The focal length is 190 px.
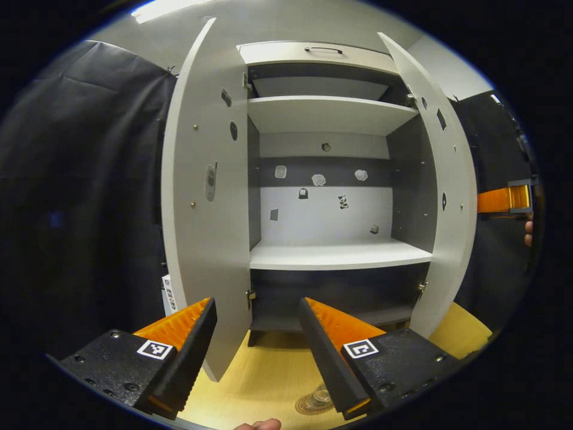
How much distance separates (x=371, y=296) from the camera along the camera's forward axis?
538 millimetres

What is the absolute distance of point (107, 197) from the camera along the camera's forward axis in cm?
43.6

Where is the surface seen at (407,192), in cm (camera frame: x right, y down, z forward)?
(40.2, -8.3, 53.1)

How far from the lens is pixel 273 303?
0.528 m

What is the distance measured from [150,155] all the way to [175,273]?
0.716 meters

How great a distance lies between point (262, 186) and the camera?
660mm

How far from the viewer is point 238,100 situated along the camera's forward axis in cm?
31.3

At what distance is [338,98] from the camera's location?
39.6cm

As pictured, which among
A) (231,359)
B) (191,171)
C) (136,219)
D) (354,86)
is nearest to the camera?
(191,171)

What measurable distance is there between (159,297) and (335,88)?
1.213m

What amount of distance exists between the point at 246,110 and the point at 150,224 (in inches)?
24.15

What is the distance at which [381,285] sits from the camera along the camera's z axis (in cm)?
60.8

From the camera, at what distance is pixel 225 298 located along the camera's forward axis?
0.834 ft

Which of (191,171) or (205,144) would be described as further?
(205,144)

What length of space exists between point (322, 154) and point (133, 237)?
797 millimetres

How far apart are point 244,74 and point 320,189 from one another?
480 mm

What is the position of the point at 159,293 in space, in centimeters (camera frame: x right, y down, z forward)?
(-55.1, 40.3, 64.4)

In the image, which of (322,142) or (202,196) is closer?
(202,196)

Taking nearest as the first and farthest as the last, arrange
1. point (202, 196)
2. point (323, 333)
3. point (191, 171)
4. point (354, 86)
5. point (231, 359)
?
1. point (323, 333)
2. point (191, 171)
3. point (202, 196)
4. point (231, 359)
5. point (354, 86)

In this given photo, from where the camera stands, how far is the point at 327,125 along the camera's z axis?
576 mm

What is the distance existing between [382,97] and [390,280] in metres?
0.773

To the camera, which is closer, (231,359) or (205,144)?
(205,144)

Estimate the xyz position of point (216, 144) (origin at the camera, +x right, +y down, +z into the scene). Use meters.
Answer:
(-0.092, -0.110, 0.230)
